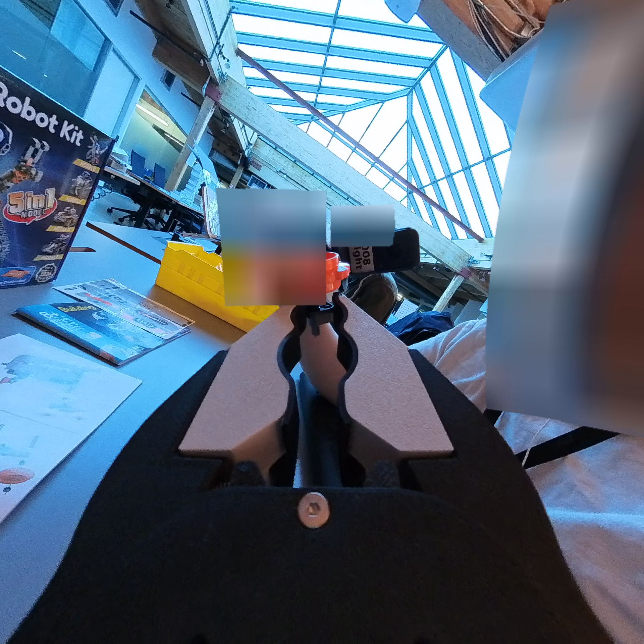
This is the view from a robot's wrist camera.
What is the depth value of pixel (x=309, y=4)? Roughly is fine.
about 435 centimetres
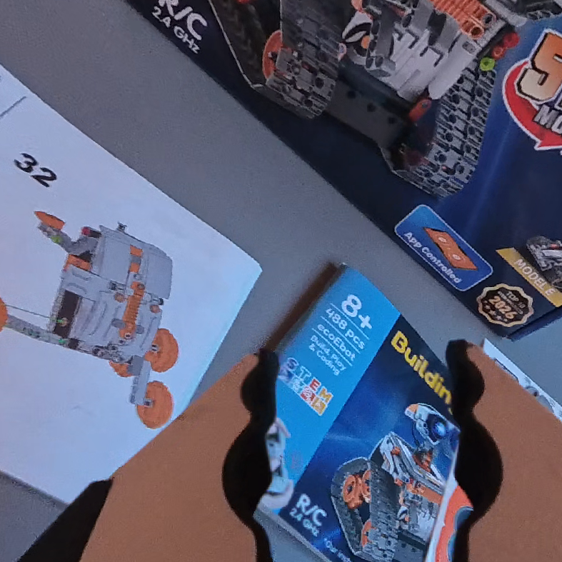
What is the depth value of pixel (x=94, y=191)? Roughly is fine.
about 24 centimetres
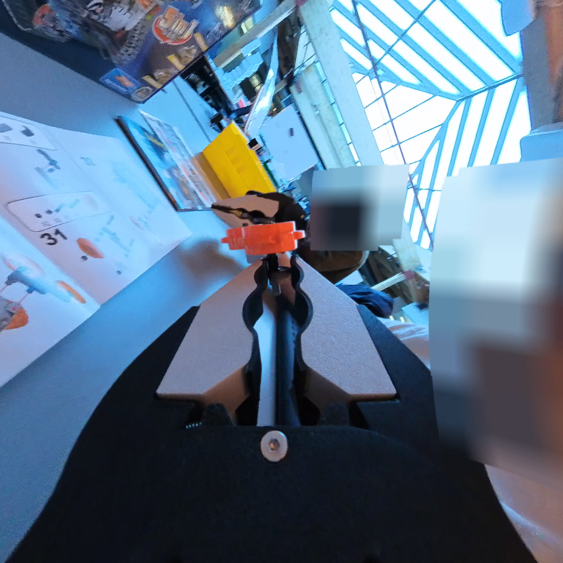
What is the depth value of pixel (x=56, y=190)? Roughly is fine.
about 15 centimetres
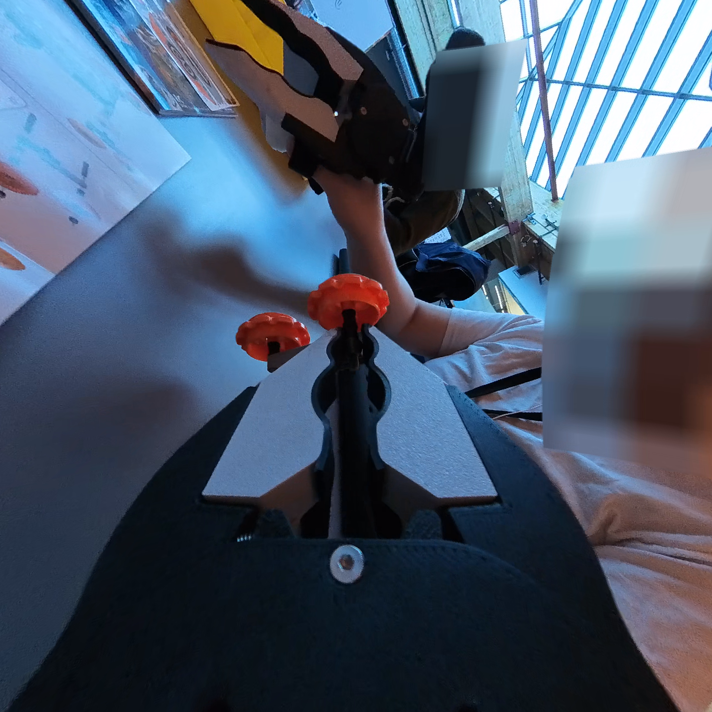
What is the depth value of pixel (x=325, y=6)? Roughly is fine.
about 277 centimetres
